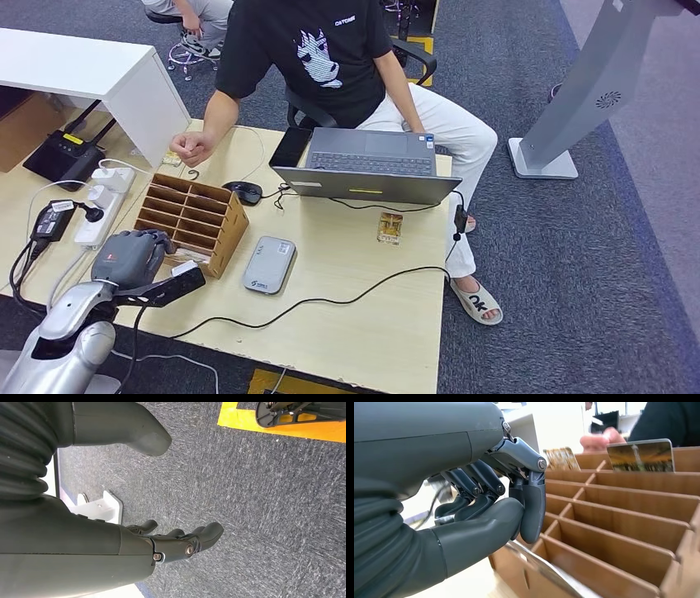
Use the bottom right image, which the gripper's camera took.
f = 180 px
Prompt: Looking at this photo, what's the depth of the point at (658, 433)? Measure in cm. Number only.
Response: 51.9

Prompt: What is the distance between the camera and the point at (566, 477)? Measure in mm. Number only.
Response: 254

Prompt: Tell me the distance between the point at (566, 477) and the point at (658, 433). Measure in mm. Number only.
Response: 455

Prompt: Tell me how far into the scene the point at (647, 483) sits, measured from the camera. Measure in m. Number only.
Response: 0.174

